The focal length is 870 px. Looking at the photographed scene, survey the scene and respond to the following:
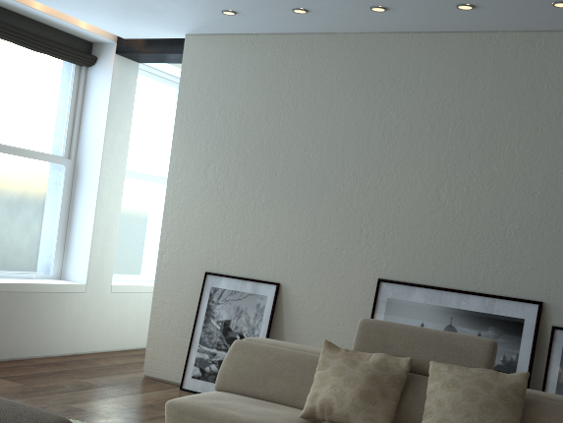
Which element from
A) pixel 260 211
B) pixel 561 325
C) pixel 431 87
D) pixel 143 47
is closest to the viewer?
pixel 561 325

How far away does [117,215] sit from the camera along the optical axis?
336 inches

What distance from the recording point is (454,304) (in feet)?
20.7

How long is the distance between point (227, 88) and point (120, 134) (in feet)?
5.25

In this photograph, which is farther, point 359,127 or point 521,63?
point 359,127

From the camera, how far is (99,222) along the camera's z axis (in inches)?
327

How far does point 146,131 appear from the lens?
9.46 metres

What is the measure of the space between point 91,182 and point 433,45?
3.52 meters

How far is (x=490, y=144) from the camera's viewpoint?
633 cm

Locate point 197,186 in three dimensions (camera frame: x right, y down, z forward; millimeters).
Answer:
(-721, -212, 7396)

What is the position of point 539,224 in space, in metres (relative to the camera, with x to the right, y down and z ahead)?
(1.77, 0.09, 6.13)

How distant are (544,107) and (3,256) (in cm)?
467

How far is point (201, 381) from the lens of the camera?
7.02m

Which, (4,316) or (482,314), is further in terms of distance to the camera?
(4,316)

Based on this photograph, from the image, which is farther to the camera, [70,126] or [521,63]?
[70,126]

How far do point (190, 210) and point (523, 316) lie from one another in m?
2.86

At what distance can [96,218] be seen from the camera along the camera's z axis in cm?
825

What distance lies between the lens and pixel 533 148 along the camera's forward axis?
6197mm

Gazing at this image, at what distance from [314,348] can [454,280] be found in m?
1.49

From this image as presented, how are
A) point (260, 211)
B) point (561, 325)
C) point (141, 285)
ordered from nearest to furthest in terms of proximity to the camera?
point (561, 325)
point (260, 211)
point (141, 285)

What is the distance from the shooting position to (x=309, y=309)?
684cm

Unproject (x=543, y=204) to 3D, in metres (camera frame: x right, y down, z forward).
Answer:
(1.79, -0.05, 6.13)

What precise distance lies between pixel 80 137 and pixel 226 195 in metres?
1.96
